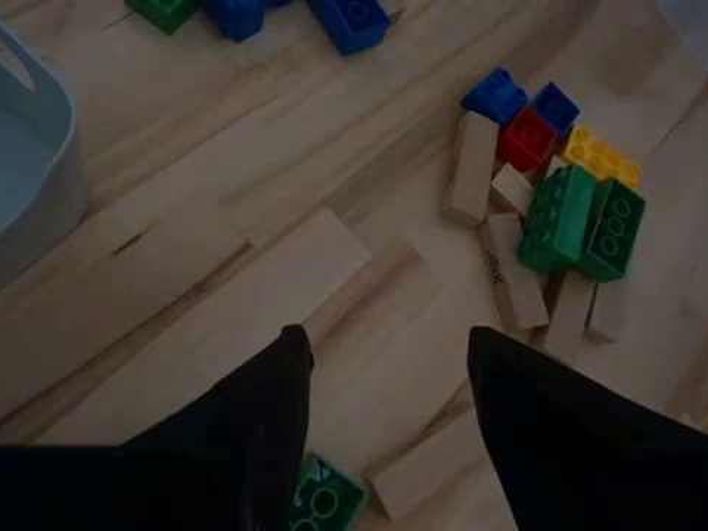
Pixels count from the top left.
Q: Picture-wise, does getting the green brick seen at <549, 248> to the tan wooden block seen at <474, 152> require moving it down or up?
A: up
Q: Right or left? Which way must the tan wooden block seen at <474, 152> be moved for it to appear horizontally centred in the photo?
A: left
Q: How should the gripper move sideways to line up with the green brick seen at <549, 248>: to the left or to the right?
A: right
